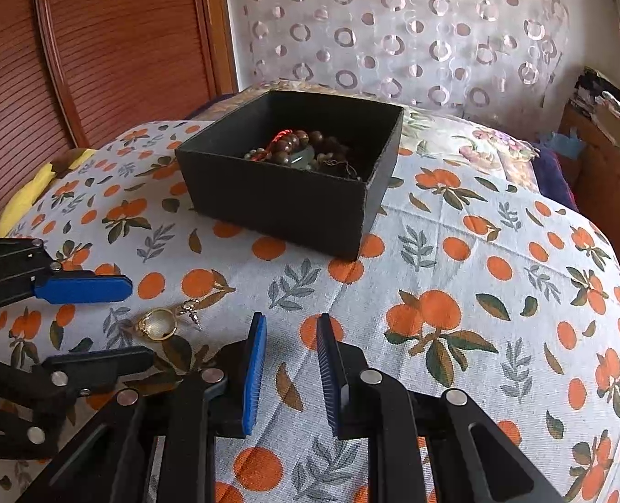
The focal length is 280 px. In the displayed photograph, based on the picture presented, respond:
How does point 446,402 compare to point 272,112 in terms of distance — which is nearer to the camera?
point 446,402

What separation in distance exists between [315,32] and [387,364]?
2.077 m

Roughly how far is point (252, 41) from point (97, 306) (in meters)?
2.248

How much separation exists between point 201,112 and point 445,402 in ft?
4.007

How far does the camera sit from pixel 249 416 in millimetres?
69

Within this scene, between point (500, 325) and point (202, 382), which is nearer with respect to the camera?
point (202, 382)

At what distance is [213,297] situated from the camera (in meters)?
0.150

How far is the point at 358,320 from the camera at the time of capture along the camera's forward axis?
0.460ft

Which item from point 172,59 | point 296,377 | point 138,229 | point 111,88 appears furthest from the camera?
point 172,59

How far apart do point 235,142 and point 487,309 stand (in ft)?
0.710

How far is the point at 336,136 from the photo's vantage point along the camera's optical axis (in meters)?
0.230

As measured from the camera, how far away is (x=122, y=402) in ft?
0.187

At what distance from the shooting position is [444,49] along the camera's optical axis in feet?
4.222

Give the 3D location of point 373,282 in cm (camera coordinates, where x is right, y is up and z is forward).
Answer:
(3.6, -1.8, 15.6)

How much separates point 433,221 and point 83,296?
0.231 meters

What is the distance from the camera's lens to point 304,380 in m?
0.120

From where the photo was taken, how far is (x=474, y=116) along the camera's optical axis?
1.525 meters

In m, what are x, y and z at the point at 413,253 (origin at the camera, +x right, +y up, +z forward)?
(0.065, -0.001, 0.170)

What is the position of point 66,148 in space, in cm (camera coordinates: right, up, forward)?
(-74.3, 32.5, 57.7)

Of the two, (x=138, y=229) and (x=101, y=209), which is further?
(x=101, y=209)

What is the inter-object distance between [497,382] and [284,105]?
0.866 feet

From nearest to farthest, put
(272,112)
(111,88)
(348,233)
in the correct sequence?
(348,233) → (272,112) → (111,88)

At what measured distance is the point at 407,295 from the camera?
0.490 ft
